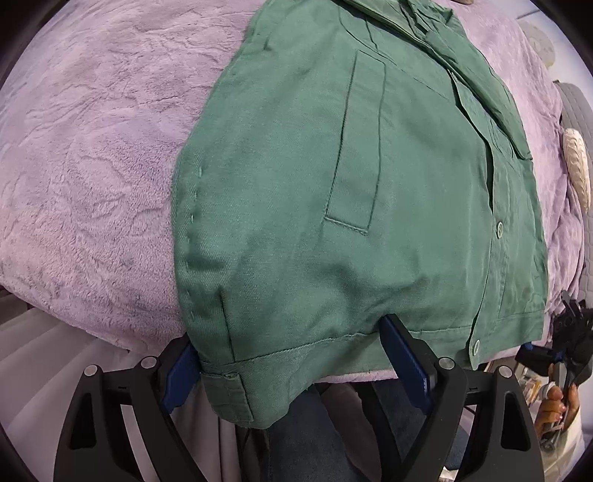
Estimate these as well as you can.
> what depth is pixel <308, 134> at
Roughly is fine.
100 mm
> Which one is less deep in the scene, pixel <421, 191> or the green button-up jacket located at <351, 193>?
The green button-up jacket located at <351, 193>
